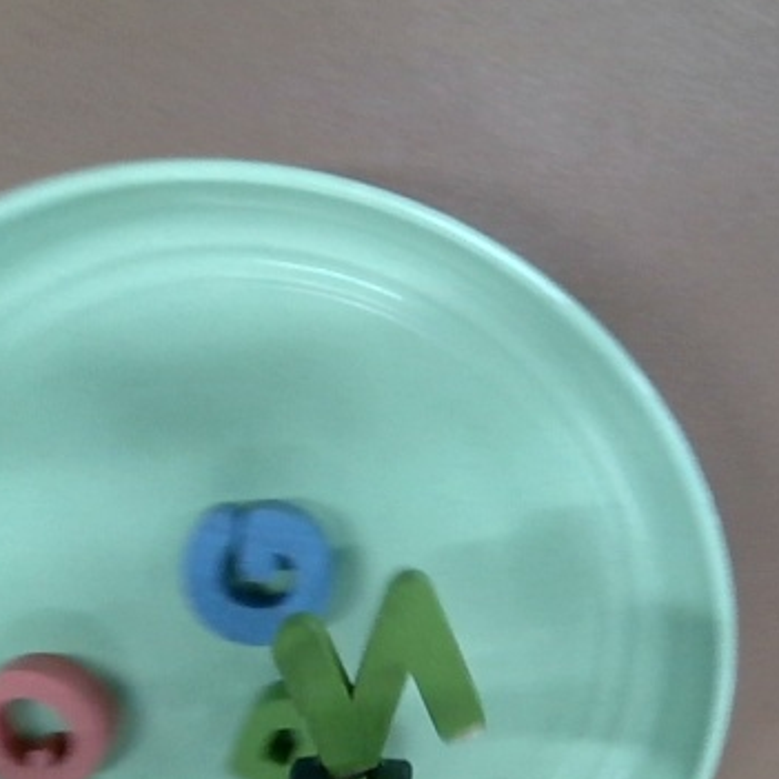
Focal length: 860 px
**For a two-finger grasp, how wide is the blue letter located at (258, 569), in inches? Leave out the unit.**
1.3

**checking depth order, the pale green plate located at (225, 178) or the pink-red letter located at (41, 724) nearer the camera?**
pale green plate

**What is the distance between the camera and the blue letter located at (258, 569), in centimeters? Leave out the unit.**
18.3

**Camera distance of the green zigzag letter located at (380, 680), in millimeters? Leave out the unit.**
159

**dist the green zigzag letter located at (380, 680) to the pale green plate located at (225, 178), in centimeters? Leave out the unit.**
9.2

